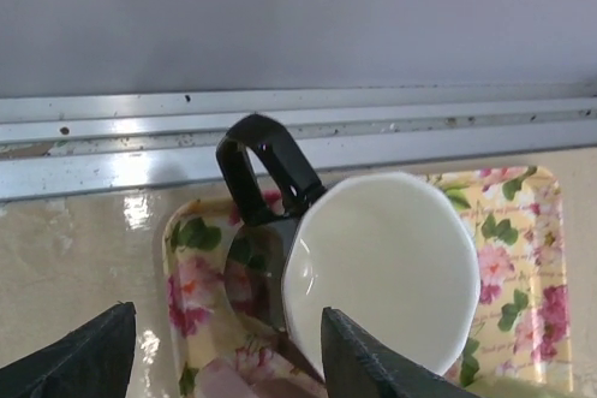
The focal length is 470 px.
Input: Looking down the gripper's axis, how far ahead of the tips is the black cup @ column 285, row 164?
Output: Estimated 51 millimeters.
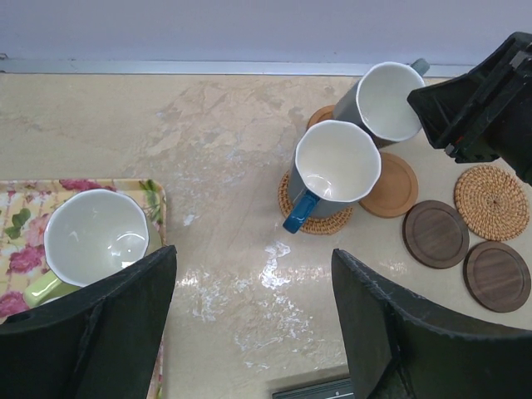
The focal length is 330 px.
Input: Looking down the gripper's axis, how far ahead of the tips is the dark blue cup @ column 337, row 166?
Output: Estimated 187 millimeters.
